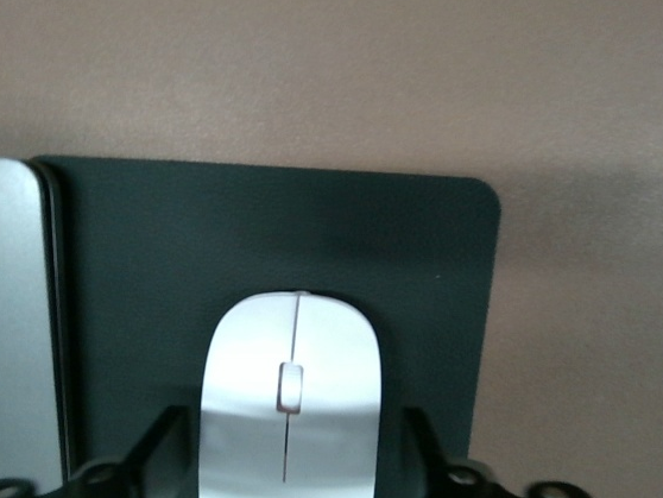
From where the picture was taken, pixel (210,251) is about 156 mm away.
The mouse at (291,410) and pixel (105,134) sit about 110 mm from each other.
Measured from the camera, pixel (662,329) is 154 mm away.
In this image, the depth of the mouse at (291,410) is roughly 147 mm.
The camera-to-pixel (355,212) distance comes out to 152 mm.
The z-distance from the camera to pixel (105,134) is 153 mm.
